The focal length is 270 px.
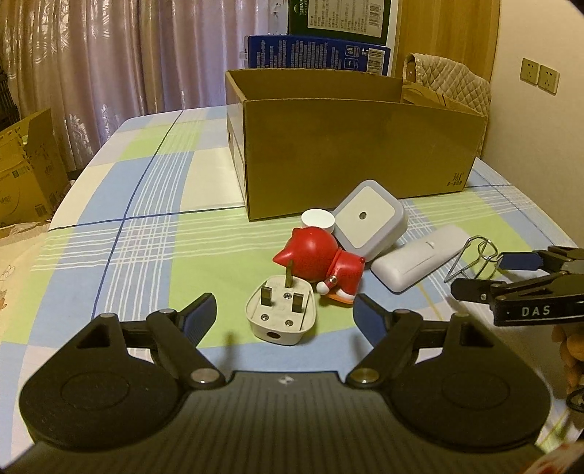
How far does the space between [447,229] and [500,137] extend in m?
0.887

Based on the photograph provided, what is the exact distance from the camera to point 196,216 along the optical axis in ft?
0.963

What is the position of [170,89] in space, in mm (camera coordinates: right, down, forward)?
(-607, -749, 1209)

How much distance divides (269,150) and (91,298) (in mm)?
214

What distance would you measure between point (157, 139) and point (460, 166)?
0.530m

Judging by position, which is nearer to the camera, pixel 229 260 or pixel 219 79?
pixel 229 260

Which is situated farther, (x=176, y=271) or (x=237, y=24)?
(x=237, y=24)

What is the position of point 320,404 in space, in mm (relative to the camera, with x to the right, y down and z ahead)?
(8, 38, 51)

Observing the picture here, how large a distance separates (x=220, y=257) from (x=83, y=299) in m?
0.140

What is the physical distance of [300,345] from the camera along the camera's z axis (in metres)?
0.182

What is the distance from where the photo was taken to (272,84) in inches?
15.21

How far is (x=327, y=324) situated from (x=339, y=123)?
177 mm

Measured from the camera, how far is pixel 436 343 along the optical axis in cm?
8.4

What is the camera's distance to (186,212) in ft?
0.981

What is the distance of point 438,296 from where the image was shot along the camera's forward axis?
213 mm

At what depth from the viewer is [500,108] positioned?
721mm

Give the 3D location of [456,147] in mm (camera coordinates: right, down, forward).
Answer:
(226, -112, 297)

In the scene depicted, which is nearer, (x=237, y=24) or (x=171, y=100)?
(x=237, y=24)

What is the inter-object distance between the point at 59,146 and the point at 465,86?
2035 millimetres

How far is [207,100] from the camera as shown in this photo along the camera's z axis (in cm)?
131.5

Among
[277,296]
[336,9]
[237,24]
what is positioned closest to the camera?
[277,296]

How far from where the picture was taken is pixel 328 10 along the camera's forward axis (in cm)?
36.8

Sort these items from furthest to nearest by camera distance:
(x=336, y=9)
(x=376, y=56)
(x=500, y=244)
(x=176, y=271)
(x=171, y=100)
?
(x=171, y=100), (x=376, y=56), (x=336, y=9), (x=500, y=244), (x=176, y=271)
